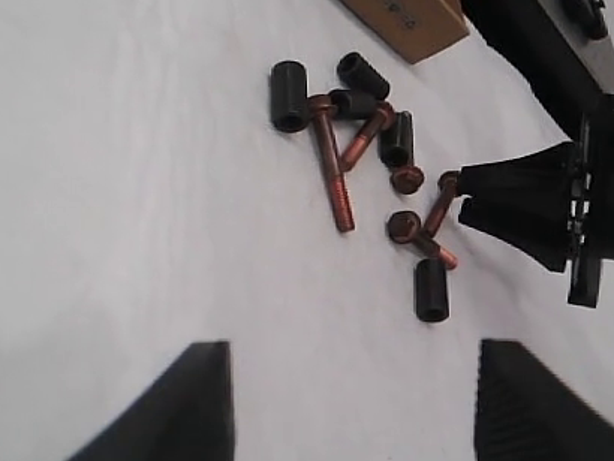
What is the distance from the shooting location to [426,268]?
42.1 centimetres

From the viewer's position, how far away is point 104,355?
24.7 centimetres

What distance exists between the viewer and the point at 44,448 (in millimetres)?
222

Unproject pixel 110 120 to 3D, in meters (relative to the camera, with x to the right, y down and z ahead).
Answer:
(-0.075, -0.042, 0.286)

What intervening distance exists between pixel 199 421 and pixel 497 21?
0.730 m

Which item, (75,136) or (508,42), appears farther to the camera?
(508,42)

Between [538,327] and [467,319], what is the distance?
0.120 m

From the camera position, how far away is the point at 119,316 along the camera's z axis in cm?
25.7

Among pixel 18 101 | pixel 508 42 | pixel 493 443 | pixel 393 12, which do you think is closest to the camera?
pixel 493 443

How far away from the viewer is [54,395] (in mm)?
230

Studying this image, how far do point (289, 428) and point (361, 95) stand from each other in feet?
0.661

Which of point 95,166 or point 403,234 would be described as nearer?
point 95,166

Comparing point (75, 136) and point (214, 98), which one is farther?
point (214, 98)

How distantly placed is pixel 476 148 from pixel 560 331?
0.162 metres

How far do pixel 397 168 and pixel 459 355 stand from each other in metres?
0.118

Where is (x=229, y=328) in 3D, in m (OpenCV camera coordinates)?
(-0.030, 0.038, 0.295)

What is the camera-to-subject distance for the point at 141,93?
0.304 meters

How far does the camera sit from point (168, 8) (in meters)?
0.336

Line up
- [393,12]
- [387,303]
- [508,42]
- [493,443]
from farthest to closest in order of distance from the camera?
[508,42]
[393,12]
[387,303]
[493,443]

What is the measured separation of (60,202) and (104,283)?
3.1cm

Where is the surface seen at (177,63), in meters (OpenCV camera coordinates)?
(-0.057, -0.074, 0.328)

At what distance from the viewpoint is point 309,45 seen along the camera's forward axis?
1.396ft

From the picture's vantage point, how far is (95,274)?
10.08 inches
